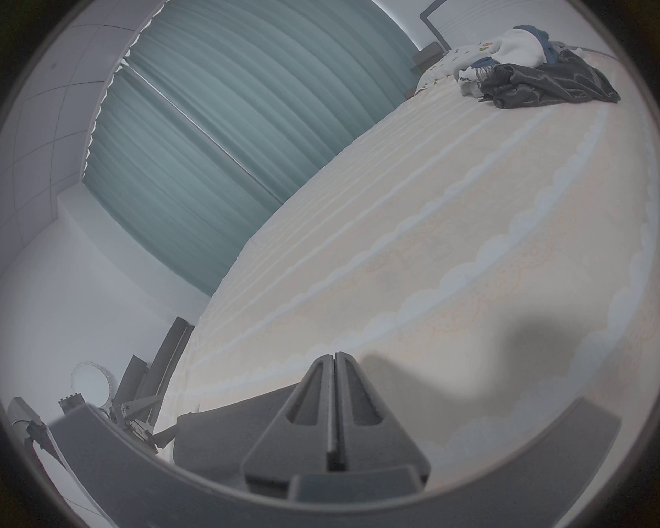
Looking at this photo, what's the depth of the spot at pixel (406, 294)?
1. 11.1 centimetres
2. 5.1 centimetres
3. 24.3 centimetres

1. 11.1 centimetres

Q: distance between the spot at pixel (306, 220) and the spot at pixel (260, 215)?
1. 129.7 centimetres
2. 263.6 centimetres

1. 129.7 centimetres

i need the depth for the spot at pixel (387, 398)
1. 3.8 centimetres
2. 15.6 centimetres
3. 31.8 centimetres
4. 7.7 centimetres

4. 7.7 centimetres

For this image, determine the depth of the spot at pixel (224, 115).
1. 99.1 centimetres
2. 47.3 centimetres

1. 99.1 centimetres

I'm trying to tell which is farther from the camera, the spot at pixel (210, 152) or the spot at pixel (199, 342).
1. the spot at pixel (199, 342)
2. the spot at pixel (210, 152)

2. the spot at pixel (210, 152)

